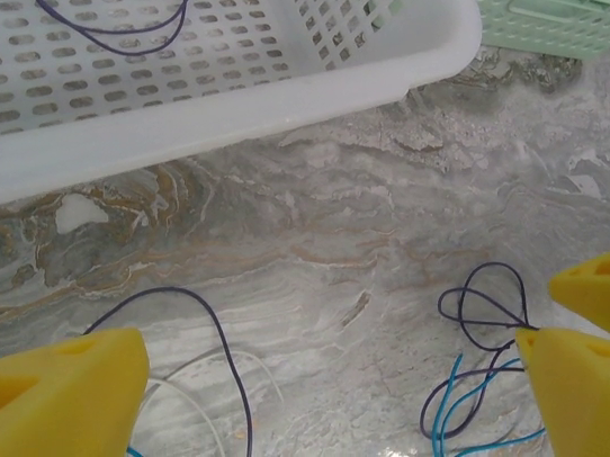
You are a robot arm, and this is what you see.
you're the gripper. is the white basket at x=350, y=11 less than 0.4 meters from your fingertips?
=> Yes
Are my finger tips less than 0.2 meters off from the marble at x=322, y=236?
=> Yes
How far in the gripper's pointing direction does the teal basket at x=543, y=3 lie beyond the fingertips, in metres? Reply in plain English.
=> Around 0.264 meters forward.
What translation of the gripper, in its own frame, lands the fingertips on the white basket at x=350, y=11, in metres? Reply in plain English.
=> The gripper should go 0.007 meters right, 0.054 meters up and 0.193 meters forward.
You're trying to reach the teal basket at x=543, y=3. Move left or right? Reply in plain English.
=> Should be right.
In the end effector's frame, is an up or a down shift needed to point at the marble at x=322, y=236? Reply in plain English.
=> For pointing at the marble at x=322, y=236, the required vertical shift in the gripper frame is down.
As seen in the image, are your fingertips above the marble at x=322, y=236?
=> No.
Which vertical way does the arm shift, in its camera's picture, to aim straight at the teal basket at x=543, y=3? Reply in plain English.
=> Up, in the image.
